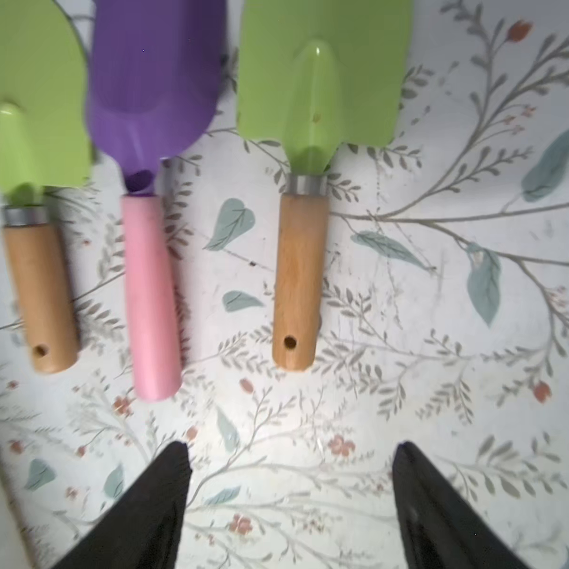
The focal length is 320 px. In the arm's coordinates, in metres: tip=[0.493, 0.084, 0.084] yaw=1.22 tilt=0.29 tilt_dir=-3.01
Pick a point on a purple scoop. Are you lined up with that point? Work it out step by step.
Purple scoop: pixel (153, 74)
Going straight down, the gripper lands at: (313, 363)
Error right in the image ≈ -0.068 m
Error up in the image ≈ 0.119 m
Image right, in the arm's axes = (cos(yaw), sin(yaw)) = (cos(1.22), sin(1.22)) = (0.344, 0.939)
Image up, in the arm's axes = (-sin(yaw), cos(yaw)) = (-0.939, 0.344)
Move = error right × image right + error up × image up = -0.068 × (0.344, 0.939) + 0.119 × (-0.939, 0.344) = (-0.135, -0.023) m
Goal = tip + move = (0.493, 0.084) + (-0.135, -0.023) = (0.358, 0.061) m
Distance to move = √((-0.135)² + (-0.023)²) = 0.137 m
Lined up (within 0.02 m)? 0.137 ≥ 0.02, so no
